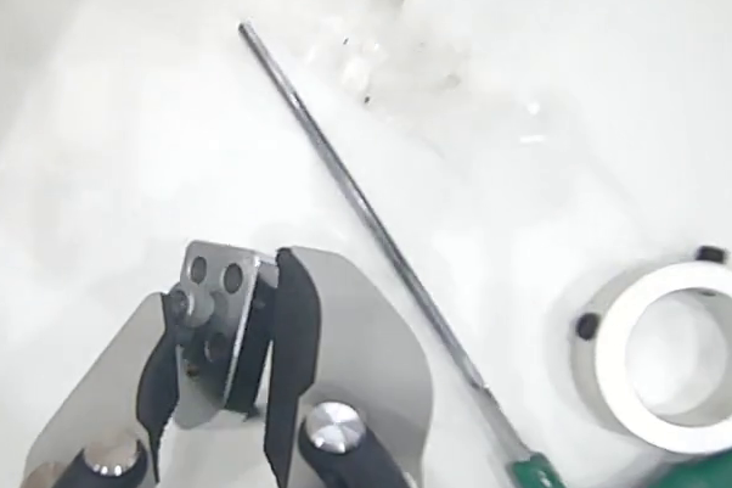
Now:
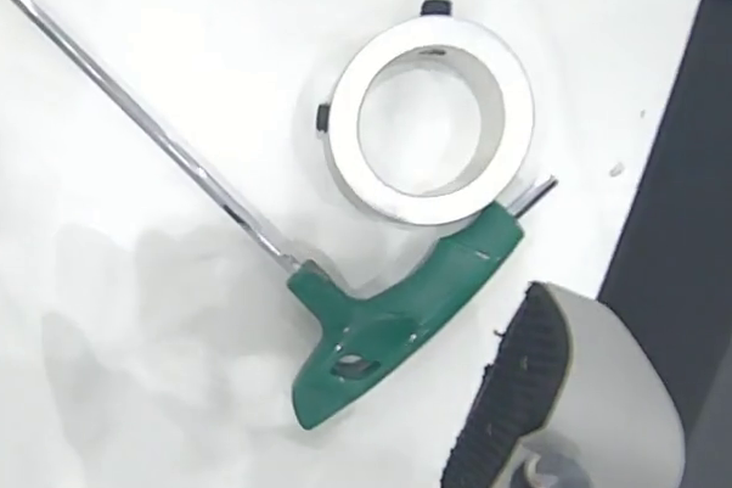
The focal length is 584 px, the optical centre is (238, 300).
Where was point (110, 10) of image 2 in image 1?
[402, 182]
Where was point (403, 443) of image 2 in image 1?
out of view
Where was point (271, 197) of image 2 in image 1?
[507, 383]
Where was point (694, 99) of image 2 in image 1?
out of view
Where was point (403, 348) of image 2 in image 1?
out of view
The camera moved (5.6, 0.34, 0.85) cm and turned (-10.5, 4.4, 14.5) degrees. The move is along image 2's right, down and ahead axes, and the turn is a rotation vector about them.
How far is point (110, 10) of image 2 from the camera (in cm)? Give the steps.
In image 1: (402, 182)
Lens distortion: small
With the camera's turn undone = (402, 182) rotated by (10.5, -4.4, -14.5) degrees = (314, 35)
Disparity in x = 314 − 110 = 204 px
Pixels from centre = 314 − 238 = 76 px
Depth = (focal length × move right − pixels from centre × move ahead) / disparity = (584 × 5.6 − 76 × 0.85) / 204 = (3270.4 − 64.6) / 204 = 3205.8 / 204 = 15.7 cm
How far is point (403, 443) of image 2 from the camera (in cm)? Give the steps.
In image 1: out of view, so can't triangulate
Estimated depth ≈ 17.6 cm
